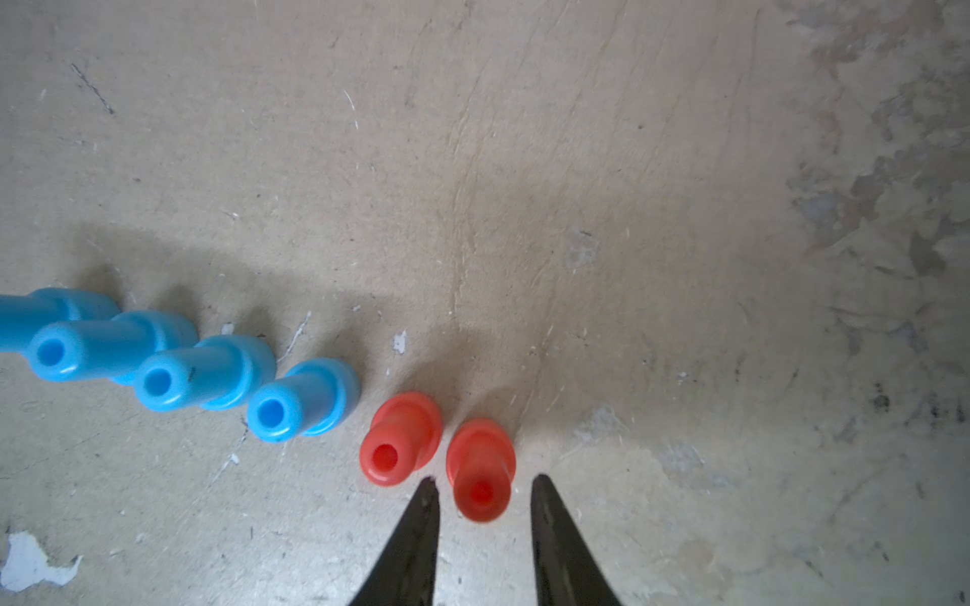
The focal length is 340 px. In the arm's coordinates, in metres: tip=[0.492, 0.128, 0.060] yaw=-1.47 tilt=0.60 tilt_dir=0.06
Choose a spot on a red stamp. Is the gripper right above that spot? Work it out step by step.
Red stamp: pixel (479, 472)
Spot straight below the gripper: (484, 488)
Error right in the picture: about -0.002 m
Error up in the picture: about 0.003 m
Picture right, in the arm's axes = (cos(yaw), sin(yaw)) = (cos(-1.47), sin(-1.47)) = (0.101, -0.995)
Picture up, in the arm's axes = (-sin(yaw), cos(yaw)) = (0.995, 0.101)
Move = error right * picture right + error up * picture up = -0.002 * (0.101, -0.995) + 0.003 * (0.995, 0.101) = (0.003, 0.002) m
Goal = tip + move = (0.492, 0.128) + (0.003, 0.002) = (0.495, 0.130) m
Distance to move = sqrt(0.003^2 + 0.002^2) = 0.004 m
Lined up (within 0.02 m)? 0.004 < 0.02, so yes
